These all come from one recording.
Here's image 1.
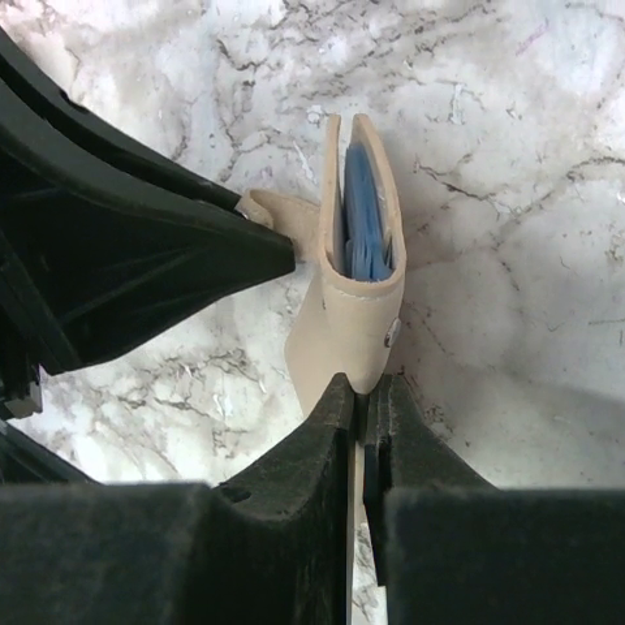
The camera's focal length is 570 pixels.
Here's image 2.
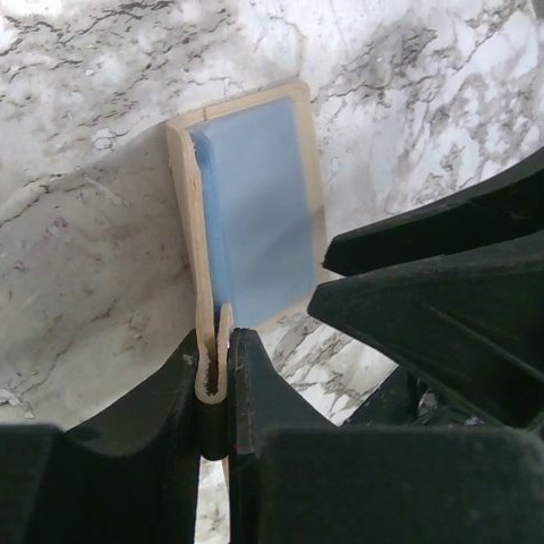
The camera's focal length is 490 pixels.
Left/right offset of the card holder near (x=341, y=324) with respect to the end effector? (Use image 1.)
left 6 mm
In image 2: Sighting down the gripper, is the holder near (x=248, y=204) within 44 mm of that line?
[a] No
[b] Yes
[b]
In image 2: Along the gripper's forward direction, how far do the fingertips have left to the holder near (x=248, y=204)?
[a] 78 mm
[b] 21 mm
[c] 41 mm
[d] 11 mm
[a]
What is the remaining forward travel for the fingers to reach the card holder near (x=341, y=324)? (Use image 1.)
6 mm
